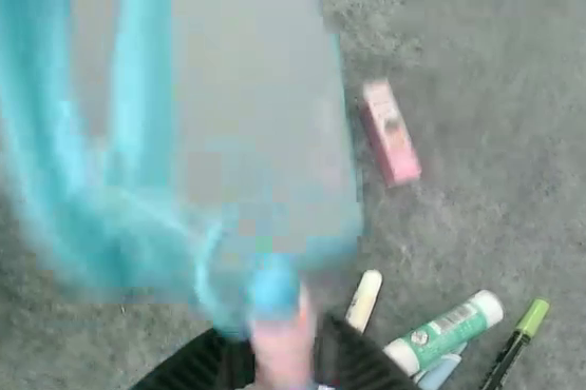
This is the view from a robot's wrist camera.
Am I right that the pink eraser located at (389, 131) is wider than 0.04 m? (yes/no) no
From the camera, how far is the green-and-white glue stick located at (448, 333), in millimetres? The camera sees the green-and-white glue stick located at (448, 333) at a depth of 263 mm.
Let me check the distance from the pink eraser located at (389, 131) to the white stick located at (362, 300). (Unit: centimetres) The estimated distance from the white stick located at (362, 300) to the pink eraser located at (389, 131) is 9.9 cm.
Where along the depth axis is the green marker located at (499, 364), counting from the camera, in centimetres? The green marker located at (499, 364) has a depth from the camera of 28.2 cm.
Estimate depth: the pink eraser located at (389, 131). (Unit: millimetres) The z-distance from the camera to the pink eraser located at (389, 131) is 276 mm.
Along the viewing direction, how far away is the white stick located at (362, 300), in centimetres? From where the picture was taken, the white stick located at (362, 300) is about 26.5 cm away.
